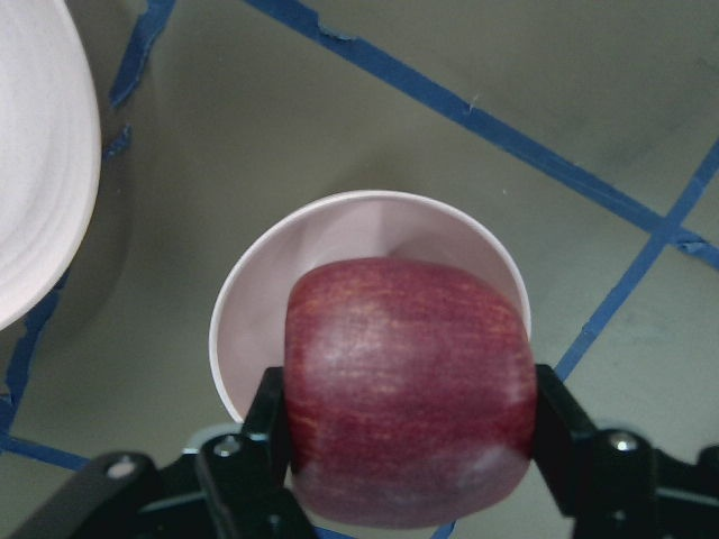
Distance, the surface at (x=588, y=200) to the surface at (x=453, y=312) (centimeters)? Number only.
14.4
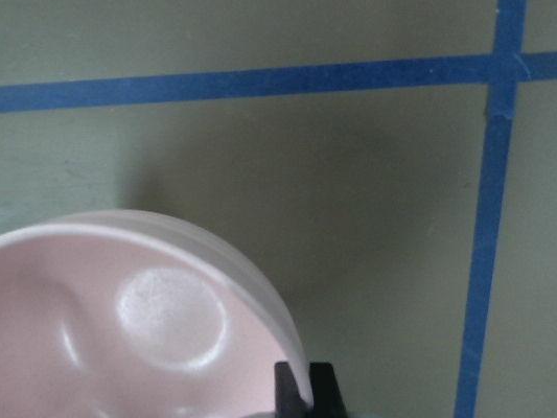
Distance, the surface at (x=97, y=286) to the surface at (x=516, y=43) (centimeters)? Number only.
17.4
